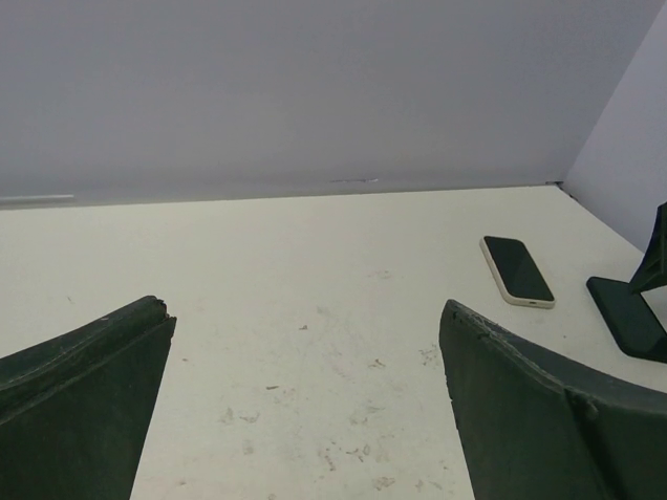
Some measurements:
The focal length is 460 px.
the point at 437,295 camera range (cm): 63
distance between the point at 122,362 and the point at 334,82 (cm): 65
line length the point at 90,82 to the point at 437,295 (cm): 54
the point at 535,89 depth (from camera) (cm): 83
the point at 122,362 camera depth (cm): 11
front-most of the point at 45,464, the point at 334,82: point at 45,464
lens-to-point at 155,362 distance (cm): 14
